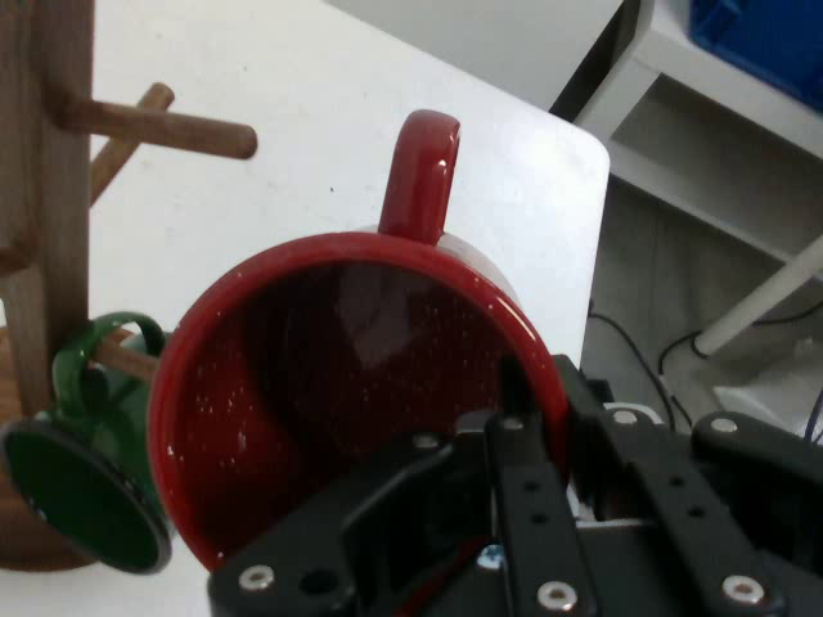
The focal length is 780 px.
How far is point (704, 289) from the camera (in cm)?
148.3
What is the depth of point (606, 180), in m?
0.70
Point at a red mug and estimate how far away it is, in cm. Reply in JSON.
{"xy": [336, 343], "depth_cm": 23.4}
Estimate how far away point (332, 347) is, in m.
0.23
